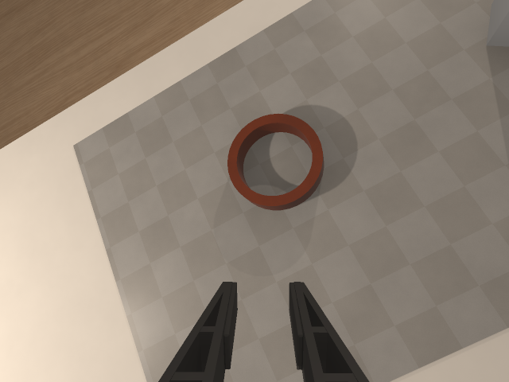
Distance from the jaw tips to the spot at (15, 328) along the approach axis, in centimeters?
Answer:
Around 23.3 centimeters
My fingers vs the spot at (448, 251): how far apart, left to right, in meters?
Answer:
0.165 meters right
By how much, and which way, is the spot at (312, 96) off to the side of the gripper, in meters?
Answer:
0.054 meters right
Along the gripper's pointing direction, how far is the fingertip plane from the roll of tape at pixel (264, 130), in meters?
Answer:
Around 0.258 meters
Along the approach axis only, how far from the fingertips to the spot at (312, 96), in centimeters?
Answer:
Around 27.8 centimeters
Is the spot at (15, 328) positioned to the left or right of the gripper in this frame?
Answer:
Left
